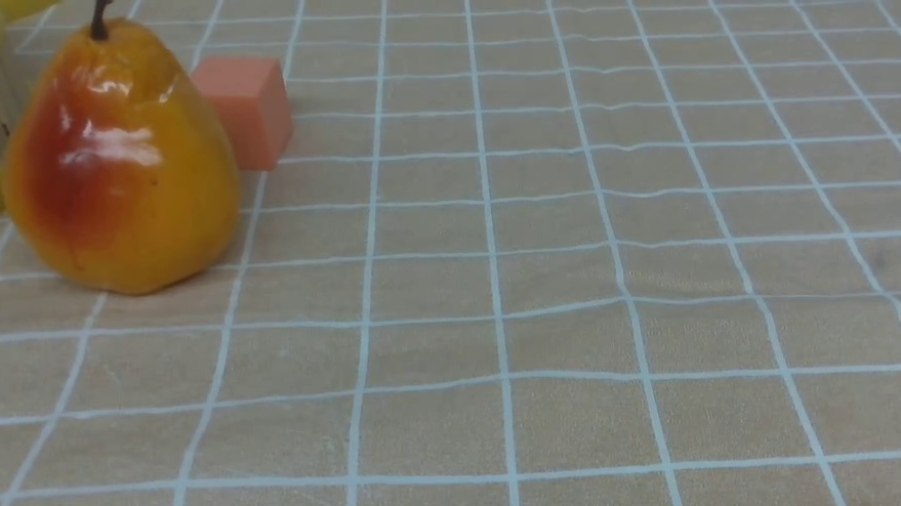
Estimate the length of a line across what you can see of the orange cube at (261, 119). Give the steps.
Real span ~ 4.8 cm
Opposite edges: (227, 56), (281, 155)
Span in pixels = sqrt((281 - 227)**2 + (155 - 56)**2) = 113 px
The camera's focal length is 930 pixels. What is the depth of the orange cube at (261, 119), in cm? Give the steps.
Distance = focal length * real span / span in pixels = 930 * 4.8 / 113 = 39.5 cm
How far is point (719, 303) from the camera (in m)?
0.346
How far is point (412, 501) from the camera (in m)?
0.275
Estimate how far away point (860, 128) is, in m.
0.447
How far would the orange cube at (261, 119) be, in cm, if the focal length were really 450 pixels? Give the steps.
Distance = focal length * real span / span in pixels = 450 * 4.8 / 113 = 19.1 cm
